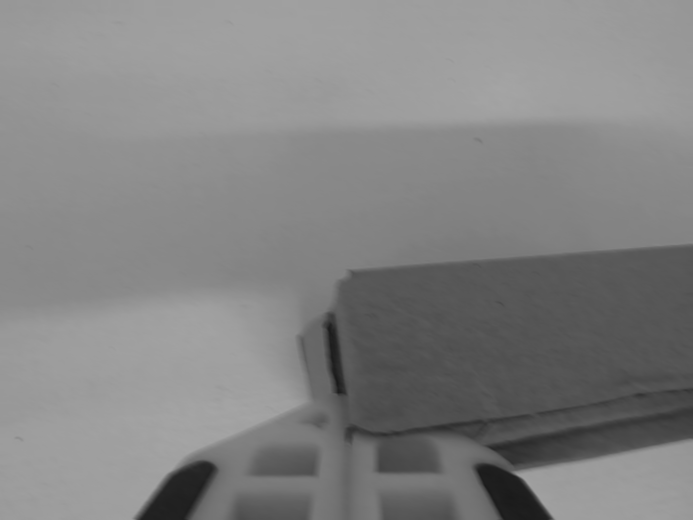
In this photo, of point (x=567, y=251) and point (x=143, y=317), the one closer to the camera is point (x=143, y=317).
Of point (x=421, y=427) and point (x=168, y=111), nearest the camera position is point (x=421, y=427).
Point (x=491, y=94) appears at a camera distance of 22 cm.
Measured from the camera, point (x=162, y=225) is 19 cm away.
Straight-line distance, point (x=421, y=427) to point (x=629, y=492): 19 cm.
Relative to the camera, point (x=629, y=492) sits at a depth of 20 cm.
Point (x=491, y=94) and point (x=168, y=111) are 16 cm apart.
